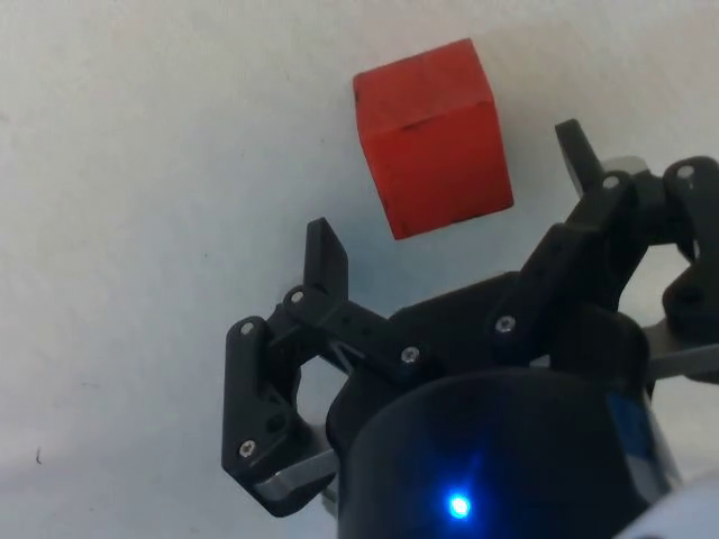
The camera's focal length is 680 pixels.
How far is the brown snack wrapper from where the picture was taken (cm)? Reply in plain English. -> No brown snack wrapper in view, so I can't say.
The spot at pixel (x=217, y=166) — depth (cm)? Reply in plain English. -> Roughly 30.2 cm.
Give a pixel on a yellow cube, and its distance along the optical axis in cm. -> The camera can't see the yellow cube from here.
